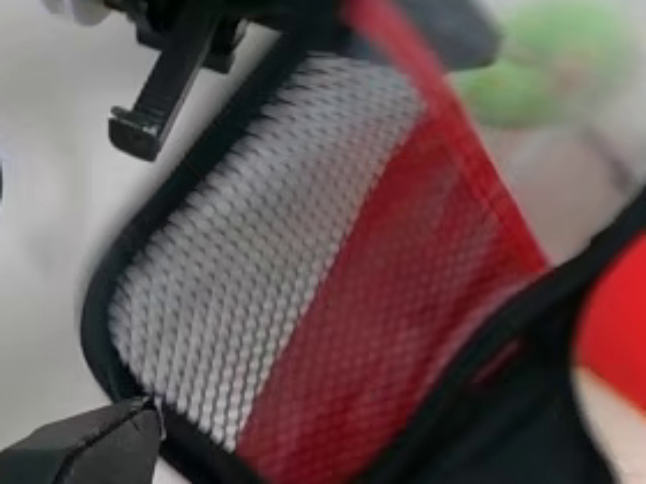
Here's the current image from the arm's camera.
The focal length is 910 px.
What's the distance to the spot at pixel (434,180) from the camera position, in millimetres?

262 millimetres

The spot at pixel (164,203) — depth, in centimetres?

21.5 centimetres

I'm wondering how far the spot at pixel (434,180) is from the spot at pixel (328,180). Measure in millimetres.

38 millimetres

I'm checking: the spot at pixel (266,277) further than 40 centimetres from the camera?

no

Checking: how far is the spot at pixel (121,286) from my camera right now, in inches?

8.1 inches

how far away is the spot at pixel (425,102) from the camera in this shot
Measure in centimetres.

25.5 centimetres

